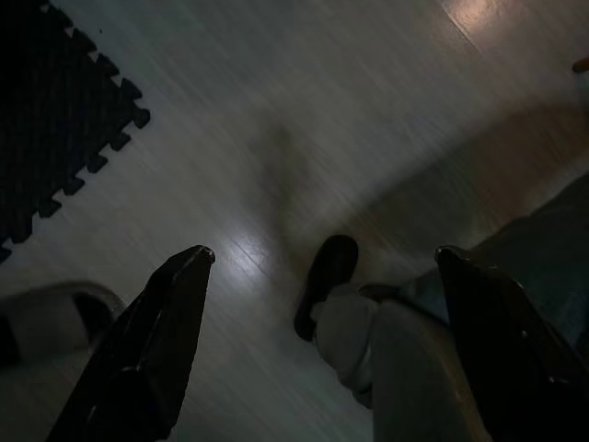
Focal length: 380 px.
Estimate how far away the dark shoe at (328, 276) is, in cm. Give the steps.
Actual size ≈ 17.3 cm
Endpoints: (299, 335), (348, 237)
Size in the image = √((348 - 299)² + (335 - 237)²) = 110 px
Distance from the camera = focal length · actual size / size in the image = 380 · 17.3 / 110 = 59.8 cm
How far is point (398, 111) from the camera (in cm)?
62.6
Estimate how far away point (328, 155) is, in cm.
61.2
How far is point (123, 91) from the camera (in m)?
0.587
